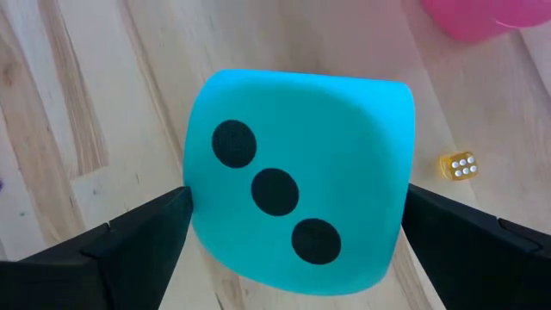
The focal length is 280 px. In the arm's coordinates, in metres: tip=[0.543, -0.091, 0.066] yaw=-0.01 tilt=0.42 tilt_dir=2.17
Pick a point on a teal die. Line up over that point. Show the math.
Teal die: at (301, 138)
Spot straight below the gripper: (300, 200)
Offset right in the picture: about 0.003 m
Offset up in the picture: about 0.023 m
Picture right, in the arm's axes = (cos(yaw), sin(yaw)) = (cos(-0.01), sin(-0.01)) = (1.000, -0.010)
Picture up, in the arm's axes = (-sin(yaw), cos(yaw)) = (0.010, 1.000)
Move = offset right * picture right + offset up * picture up = 0.003 * (1.000, -0.010) + 0.023 * (0.010, 1.000) = (0.003, 0.023) m
Target = tip + move = (0.543, -0.091) + (0.003, 0.023) = (0.546, -0.068) m
Length of the move = sqrt(0.003^2 + 0.023^2) = 0.023 m
Lined up before the move (within 0.02 m)? 0.023 >= 0.02, so no
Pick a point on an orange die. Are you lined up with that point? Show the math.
Orange die: at (458, 164)
Spot straight below the gripper: (300, 200)
Offset right in the picture: about 0.076 m
Offset up in the picture: about 0.012 m
Picture right, in the arm's axes = (cos(yaw), sin(yaw)) = (cos(-0.01), sin(-0.01)) = (1.000, -0.010)
Picture up, in the arm's axes = (-sin(yaw), cos(yaw)) = (0.010, 1.000)
Move = offset right * picture right + offset up * picture up = 0.076 * (1.000, -0.010) + 0.012 * (0.010, 1.000) = (0.076, 0.011) m
Target = tip + move = (0.543, -0.091) + (0.076, 0.011) = (0.619, -0.080) m
Length of the move = sqrt(0.076^2 + 0.011^2) = 0.077 m
Lined up (within 0.02 m)? 0.077 >= 0.02, so no
